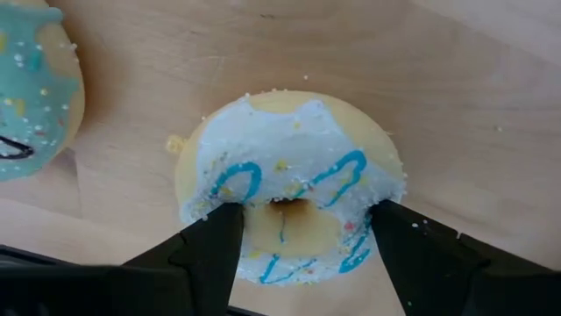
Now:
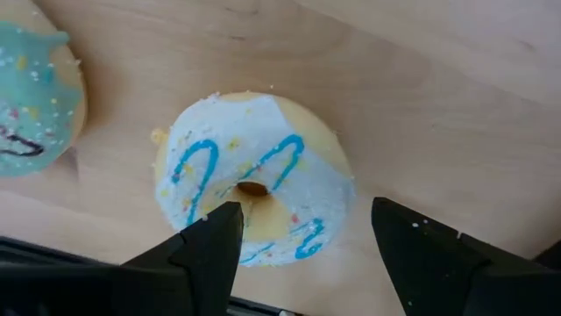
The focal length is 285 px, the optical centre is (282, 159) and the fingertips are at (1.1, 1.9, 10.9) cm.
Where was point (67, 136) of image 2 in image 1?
[62, 135]
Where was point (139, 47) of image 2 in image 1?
[148, 28]
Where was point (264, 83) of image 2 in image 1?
[299, 74]
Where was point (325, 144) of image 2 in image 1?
[387, 152]
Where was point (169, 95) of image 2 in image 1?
[182, 86]
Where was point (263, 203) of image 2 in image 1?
[303, 217]
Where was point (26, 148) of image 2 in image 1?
[11, 150]
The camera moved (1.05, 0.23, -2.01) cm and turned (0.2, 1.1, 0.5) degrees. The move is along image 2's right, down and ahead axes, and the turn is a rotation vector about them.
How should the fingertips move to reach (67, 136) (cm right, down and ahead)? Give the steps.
Same point in image 1: (62, 135)
Lens distortion: small
Without the rotation = (62, 135) rotated by (-0.2, -1.1, -0.5) degrees = (53, 138)
Shift in x = 53 - 67 = -14 px
Pixels from centre = 53 - 282 = -229 px
Depth = (focal length * move right - pixels from centre * move ahead) / shift = (285 * 1.05 - (-229) * (-2.01)) / (-14) = (299.25 - 460.29) / (-14) = -161.04 / (-14) = 11.5 cm
Right of the camera = (x - centre x) * depth / focal length = (67 - 282) * 11.5 / 285 = -8.7 cm
Down from the camera = (y - centre y) * depth / focal length = (136 - 159) * 11.5 / 285 = -0.9 cm
Offset = (right, down, depth) - fingertips = (-8.7, -0.9, 11.5) - (1.1, 1.9, 10.9) = (-9.8, -2.8, 0.6) cm
Between the fingers? no
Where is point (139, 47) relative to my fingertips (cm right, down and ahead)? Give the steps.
Same point in image 1: (148, 28)
Lens distortion: small
Without the rotation = (148, 28) rotated by (-0.2, -1.1, -0.5) degrees = (140, 29)
Shift in y = 29 - 47 = -18 px
Pixels from centre = 29 - 159 = -130 px
Depth = (focal length * move down - pixels from centre * move ahead) / shift = (285 * 0.23 - (-130) * (-2.01)) / (-18) = (65.55 - 261.3) / (-18) = -195.75 / (-18) = 10.9 cm
Right of the camera = (x - centre x) * depth / focal length = (139 - 282) * 10.9 / 285 = -5.5 cm
Down from the camera = (y - centre y) * depth / focal length = (47 - 159) * 10.9 / 285 = -4.3 cm
Offset = (right, down, depth) - fingertips = (-5.5, -4.3, 10.9) - (1.1, 1.9, 10.9) = (-6.6, -6.2, 0.0) cm
Between the fingers? no
